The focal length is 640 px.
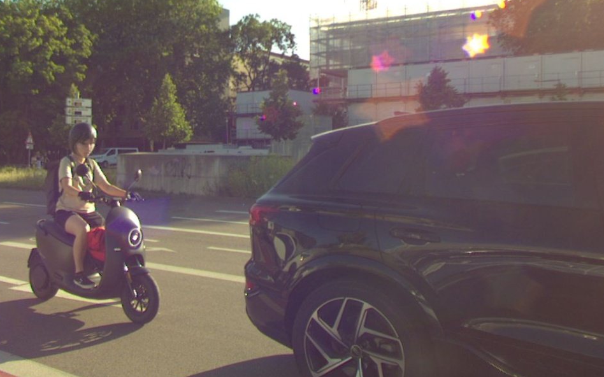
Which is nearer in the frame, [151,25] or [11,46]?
[11,46]

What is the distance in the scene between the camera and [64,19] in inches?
2546

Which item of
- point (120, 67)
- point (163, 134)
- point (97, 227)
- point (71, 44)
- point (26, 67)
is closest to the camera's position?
point (97, 227)

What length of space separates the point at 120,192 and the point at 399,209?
3.22 metres

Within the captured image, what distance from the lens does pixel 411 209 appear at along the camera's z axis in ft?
10.8

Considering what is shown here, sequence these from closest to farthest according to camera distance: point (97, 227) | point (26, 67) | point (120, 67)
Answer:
point (97, 227) → point (26, 67) → point (120, 67)

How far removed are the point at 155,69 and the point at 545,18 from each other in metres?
43.2

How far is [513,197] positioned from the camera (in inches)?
123

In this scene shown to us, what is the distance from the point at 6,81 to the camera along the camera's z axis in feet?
208

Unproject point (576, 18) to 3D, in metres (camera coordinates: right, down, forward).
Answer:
(21.07, -13.11, 53.19)

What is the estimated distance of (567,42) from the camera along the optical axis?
54502 mm

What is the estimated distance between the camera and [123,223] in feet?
16.9

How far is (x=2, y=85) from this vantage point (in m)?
59.8

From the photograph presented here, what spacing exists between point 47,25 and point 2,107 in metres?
9.85

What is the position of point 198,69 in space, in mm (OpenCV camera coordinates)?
(-12858, -14292, 76846)

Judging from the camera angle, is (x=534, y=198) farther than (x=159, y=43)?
No

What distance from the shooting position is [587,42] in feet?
175

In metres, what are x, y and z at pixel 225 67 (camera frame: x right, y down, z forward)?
(-9.70, -14.78, 78.52)

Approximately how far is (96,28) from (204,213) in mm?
60279

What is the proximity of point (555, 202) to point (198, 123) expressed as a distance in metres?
74.8

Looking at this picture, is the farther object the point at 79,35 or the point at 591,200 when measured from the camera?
the point at 79,35

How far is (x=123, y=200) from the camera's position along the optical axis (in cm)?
539

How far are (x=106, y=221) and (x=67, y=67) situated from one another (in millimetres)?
60515
